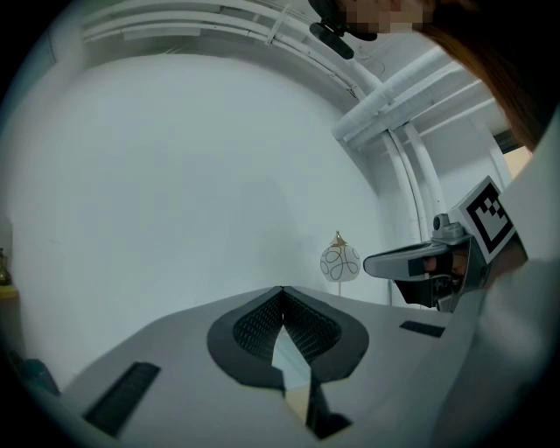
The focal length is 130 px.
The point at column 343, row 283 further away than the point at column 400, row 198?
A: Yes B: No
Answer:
B
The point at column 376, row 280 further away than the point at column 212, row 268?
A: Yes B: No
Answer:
A
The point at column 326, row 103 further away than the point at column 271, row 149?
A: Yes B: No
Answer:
A
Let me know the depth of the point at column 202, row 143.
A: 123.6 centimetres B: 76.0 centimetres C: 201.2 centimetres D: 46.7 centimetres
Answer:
D
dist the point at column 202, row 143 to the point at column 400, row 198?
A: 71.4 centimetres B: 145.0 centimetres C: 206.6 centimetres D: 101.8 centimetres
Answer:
B
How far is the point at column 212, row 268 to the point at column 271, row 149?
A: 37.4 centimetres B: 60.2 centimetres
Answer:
B
